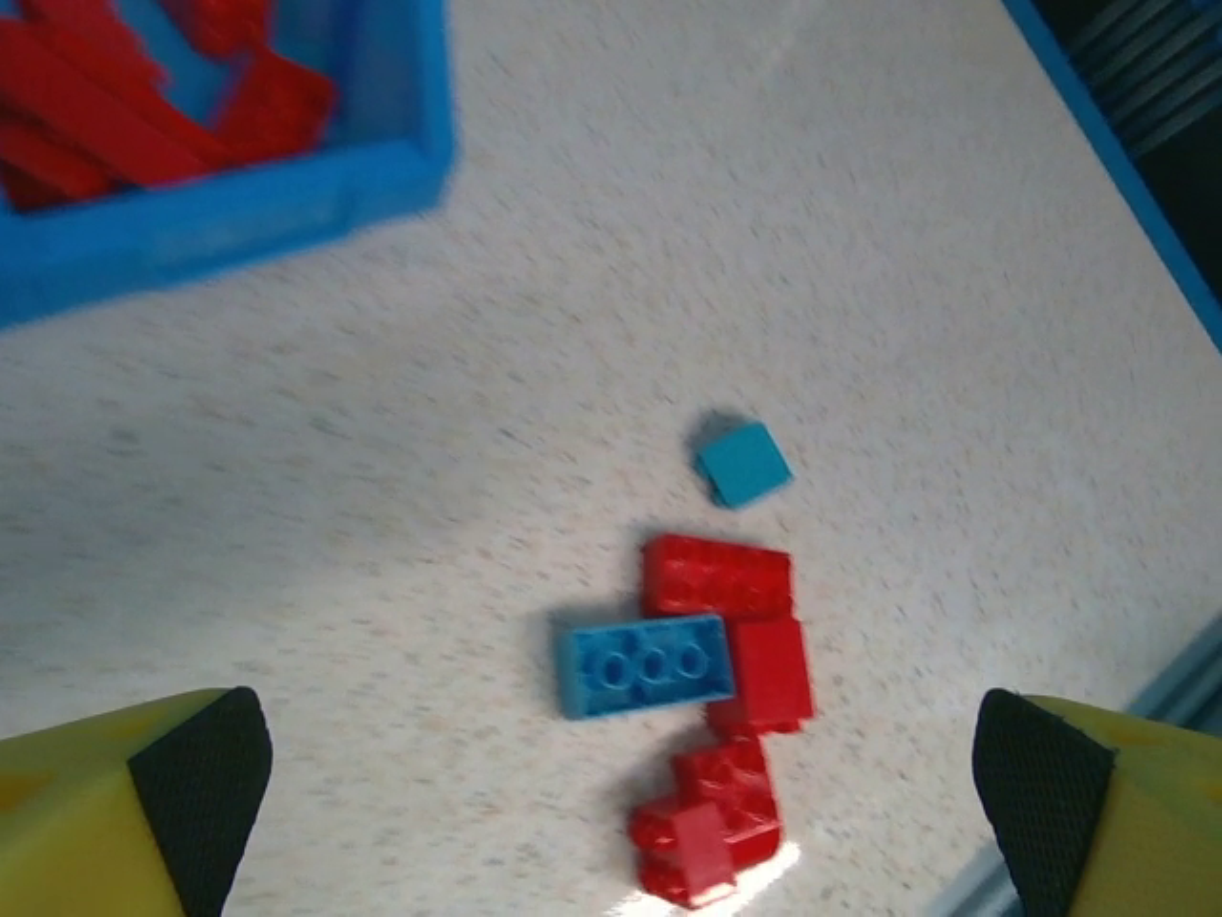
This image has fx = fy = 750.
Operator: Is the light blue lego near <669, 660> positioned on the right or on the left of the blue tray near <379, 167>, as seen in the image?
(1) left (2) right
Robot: (2)
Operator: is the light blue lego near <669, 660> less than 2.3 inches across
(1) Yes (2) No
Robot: (1)
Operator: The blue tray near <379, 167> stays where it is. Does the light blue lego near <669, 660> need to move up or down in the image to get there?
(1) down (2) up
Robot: (2)
